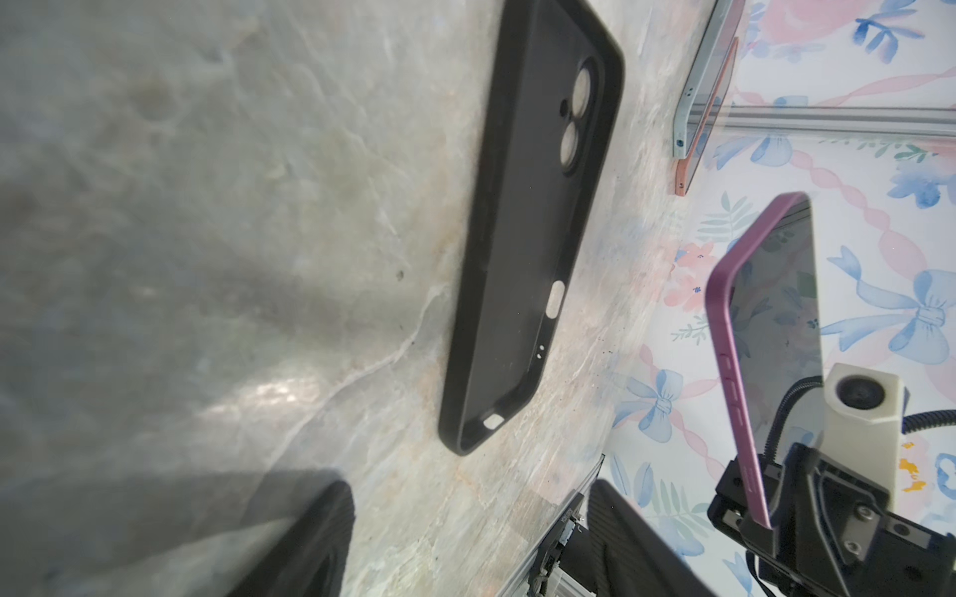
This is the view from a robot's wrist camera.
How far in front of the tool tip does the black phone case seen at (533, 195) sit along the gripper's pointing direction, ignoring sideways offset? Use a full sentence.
Measured along the approach axis, the fingertips are short of the black phone case seen at (533, 195) by 7.0 centimetres.
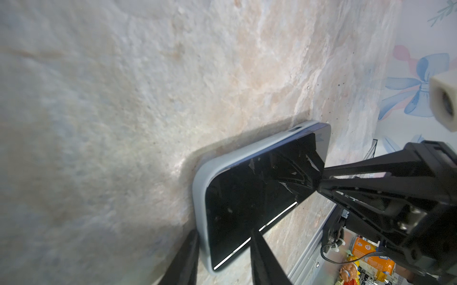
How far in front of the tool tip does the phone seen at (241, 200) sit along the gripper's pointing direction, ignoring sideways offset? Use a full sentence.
Measured along the approach axis, the fingertips are short of the phone seen at (241, 200) by 1.2 centimetres.
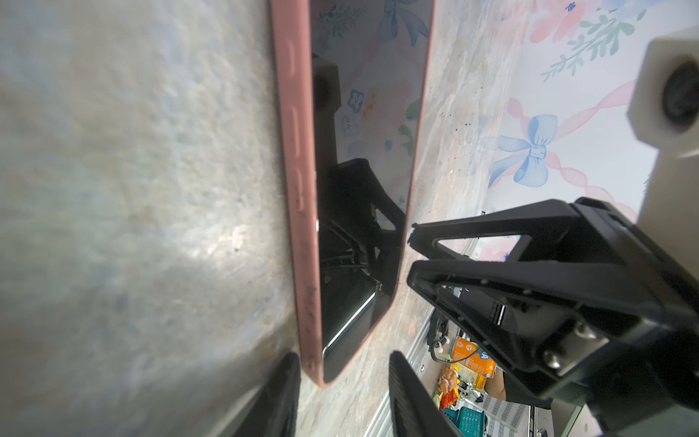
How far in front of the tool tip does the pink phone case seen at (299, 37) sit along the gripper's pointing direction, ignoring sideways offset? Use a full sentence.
Measured along the approach axis, the fingertips are short of the pink phone case seen at (299, 37) by 0.7 centimetres.
